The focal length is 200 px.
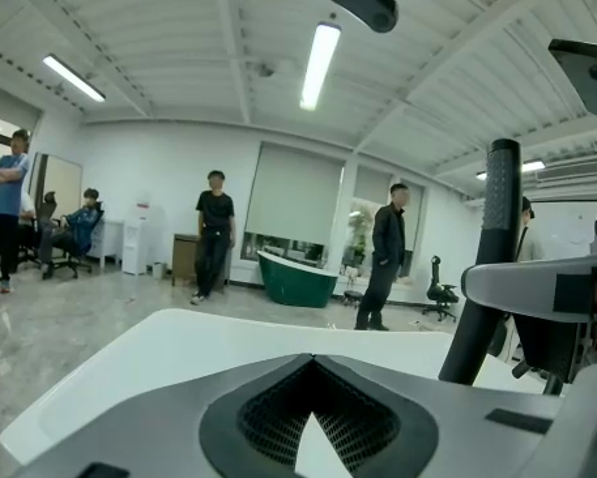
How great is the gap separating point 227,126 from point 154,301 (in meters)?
2.93

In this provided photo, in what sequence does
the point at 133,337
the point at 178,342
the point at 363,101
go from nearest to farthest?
1. the point at 133,337
2. the point at 178,342
3. the point at 363,101

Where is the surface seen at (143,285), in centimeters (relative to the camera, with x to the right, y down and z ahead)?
(-210.8, 58.1, 223.1)

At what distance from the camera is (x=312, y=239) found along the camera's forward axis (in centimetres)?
348.1

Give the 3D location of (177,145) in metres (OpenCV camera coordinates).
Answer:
(-2.078, -1.634, 2.973)

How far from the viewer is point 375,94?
6.765 feet

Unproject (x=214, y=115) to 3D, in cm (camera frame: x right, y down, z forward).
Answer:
(-136.9, -204.1, 286.9)

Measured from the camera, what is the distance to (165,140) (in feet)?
9.63

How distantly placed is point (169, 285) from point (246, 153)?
2.40 metres

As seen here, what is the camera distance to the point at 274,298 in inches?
106.13

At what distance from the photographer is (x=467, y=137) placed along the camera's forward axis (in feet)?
6.94

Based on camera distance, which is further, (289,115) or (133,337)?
(289,115)

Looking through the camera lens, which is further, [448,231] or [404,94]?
[448,231]

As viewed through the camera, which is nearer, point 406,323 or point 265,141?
point 406,323

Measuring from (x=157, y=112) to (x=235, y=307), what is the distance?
350.0 centimetres

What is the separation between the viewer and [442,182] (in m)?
3.40

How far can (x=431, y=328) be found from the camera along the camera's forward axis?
2386 millimetres

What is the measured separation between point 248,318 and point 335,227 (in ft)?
7.03

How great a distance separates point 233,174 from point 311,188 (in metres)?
1.35

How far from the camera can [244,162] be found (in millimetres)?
3200

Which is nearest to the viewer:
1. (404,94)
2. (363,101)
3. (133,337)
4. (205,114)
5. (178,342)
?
(133,337)

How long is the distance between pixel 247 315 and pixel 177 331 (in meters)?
1.56

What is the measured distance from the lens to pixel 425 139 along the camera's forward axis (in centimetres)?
260.7
